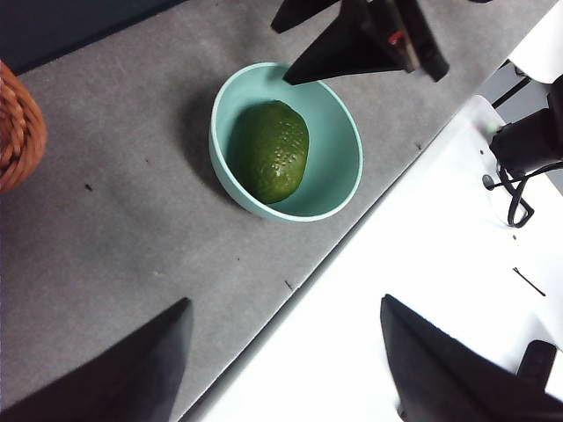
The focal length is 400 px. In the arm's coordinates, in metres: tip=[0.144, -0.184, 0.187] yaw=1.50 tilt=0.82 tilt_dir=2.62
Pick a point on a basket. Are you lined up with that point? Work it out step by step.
Basket: at (22, 123)
Going straight down, the gripper lands at: (183, 338)
Gap right in the image ≈ -0.101 m
Gap up in the image ≈ 0.096 m
Image right, in the arm's axes = (cos(yaw), sin(yaw)) = (cos(1.50), sin(1.50)) = (0.071, 0.997)
Image up, in the arm's axes = (-sin(yaw), cos(yaw)) = (-0.997, 0.071)
Move = gap right × image right + gap up × image up = -0.101 × (0.071, 0.997) + 0.096 × (-0.997, 0.071) = (-0.103, -0.094) m
New position = tip + move = (0.144, -0.184) + (-0.103, -0.094) = (0.041, -0.278) m
Length of the move = √((-0.103)² + (-0.094)²) = 0.139 m
Lined up (within 0.02 m)? 0.139 ≥ 0.02, so no
